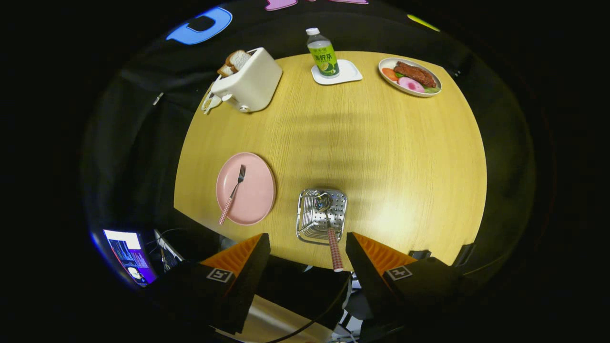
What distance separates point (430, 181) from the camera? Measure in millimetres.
267
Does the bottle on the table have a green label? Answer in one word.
Yes
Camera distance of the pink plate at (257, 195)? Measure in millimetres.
383
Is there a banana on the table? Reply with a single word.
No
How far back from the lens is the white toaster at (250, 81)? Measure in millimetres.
306
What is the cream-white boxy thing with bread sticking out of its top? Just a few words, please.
A white toaster
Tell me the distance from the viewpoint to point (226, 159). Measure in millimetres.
440
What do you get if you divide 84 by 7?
Dividing 84 by 7 gives 12.
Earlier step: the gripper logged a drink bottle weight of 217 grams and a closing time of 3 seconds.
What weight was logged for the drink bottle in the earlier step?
The logged weight of the drink bottle was 217 grams.
